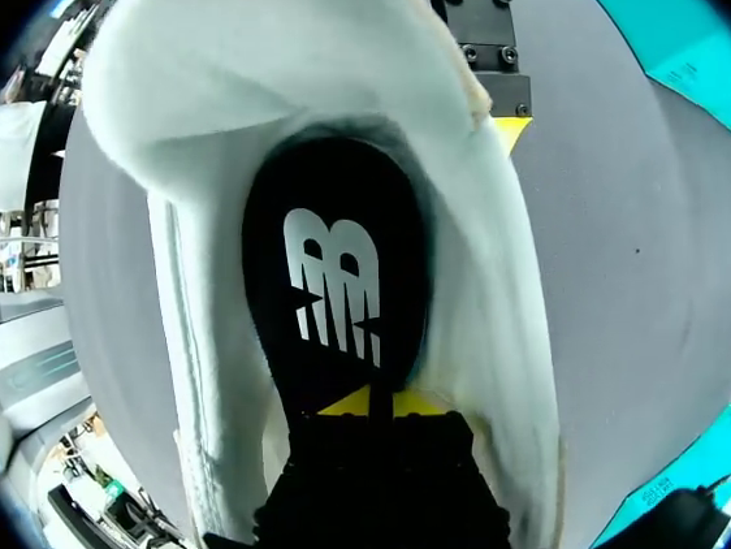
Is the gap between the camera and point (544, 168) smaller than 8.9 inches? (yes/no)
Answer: yes
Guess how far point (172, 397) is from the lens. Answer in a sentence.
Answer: Point (172, 397) appears at a camera distance of 6.2 inches.
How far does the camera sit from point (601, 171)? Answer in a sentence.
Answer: The distance between the lens and point (601, 171) is 4.0 inches.
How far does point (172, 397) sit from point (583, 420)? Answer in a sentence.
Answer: Between point (583, 420) and point (172, 397), the distance is 11.6 inches.
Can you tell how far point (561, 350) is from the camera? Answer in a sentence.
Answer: The depth of point (561, 350) is 4.5 inches.
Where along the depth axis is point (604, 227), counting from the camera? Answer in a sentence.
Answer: Point (604, 227) appears at a camera distance of 4.1 inches.
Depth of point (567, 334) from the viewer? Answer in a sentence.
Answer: Point (567, 334) appears at a camera distance of 4.5 inches.
